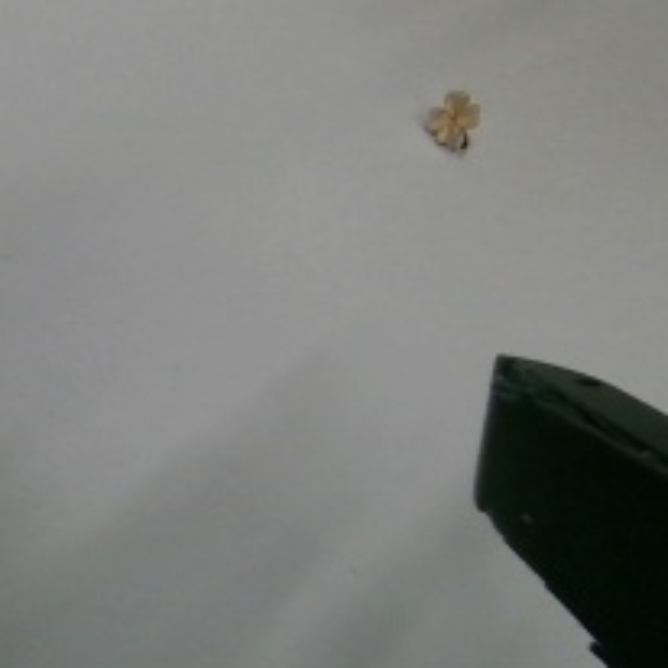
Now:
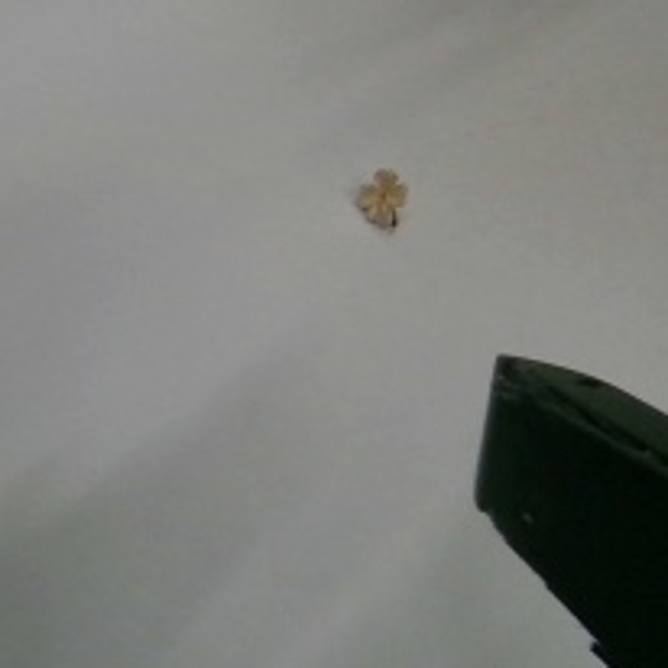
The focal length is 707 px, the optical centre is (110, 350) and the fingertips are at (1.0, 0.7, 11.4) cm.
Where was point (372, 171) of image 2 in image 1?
[443, 94]
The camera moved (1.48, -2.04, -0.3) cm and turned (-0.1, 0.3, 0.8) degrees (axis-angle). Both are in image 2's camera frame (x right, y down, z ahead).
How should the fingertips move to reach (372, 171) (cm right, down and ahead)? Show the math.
Same point in image 1: (443, 94)
Lens distortion: small
Corrected for the turn = (443, 94) rotated by (0.1, -0.3, -0.8) degrees = (435, 89)
Parallax in y = 89 - 171 = -82 px
Pixels from centre = 89 - 350 = -261 px
Depth = (focal length · move down - pixels from centre · move ahead) / parallax = (707 · (-2.04) - (-261) · (-0.3)) / (-82) = (-1442.28 - 78.3) / (-82) = -1520.58 / (-82) = 18.5 cm
Right of the camera = (x - centre x) · depth / focal length = (372 - 110) · 18.5 / 707 = 6.9 cm
Down from the camera = (y - centre y) · depth / focal length = (171 - 350) · 18.5 / 707 = -4.7 cm
Offset = (right, down, depth) - fingertips = (6.9, -4.7, 18.5) - (1.0, 0.7, 11.4) = (5.9, -5.4, 7.1) cm
Would closing now pinch that exact spot? no
